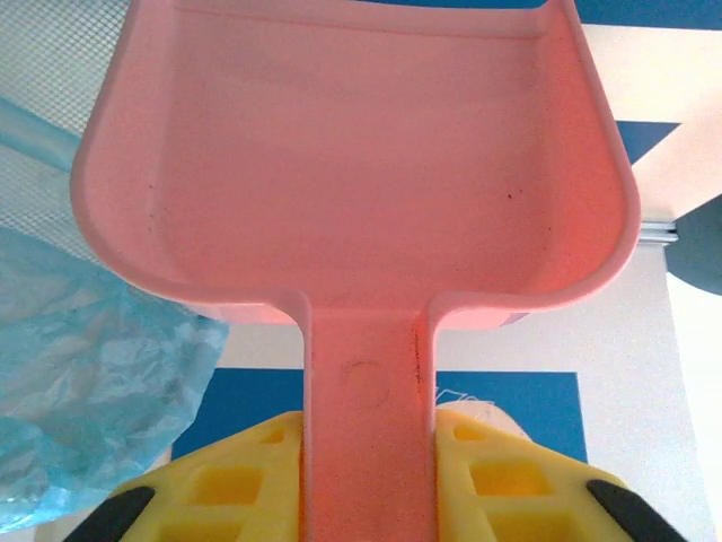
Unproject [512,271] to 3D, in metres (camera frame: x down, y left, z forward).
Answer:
(0.000, -0.046, 0.134)

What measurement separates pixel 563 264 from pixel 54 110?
24.6 centimetres

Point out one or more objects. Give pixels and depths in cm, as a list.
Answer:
- pink dustpan [349,171]: 14.1 cm
- blue liner [79,360]: 15.2 cm

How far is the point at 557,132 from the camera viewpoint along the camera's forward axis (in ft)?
0.468

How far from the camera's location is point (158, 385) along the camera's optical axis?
7.03 inches

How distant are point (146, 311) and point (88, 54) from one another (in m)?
0.131

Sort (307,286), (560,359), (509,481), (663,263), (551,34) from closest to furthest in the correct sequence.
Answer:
(509,481) → (307,286) → (551,34) → (560,359) → (663,263)

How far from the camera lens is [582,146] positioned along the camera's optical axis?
0.131m

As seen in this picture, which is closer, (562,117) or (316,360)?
(316,360)

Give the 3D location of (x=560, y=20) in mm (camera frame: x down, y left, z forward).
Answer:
(-84, -67, 149)

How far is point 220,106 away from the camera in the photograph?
0.143 meters

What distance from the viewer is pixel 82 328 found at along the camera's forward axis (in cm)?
16.1

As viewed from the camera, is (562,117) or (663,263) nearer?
(562,117)

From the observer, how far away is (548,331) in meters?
0.730

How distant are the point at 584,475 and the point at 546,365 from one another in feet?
2.317

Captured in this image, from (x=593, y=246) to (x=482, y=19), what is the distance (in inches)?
3.66

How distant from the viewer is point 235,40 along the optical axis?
0.490 feet

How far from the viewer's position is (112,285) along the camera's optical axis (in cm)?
18.5
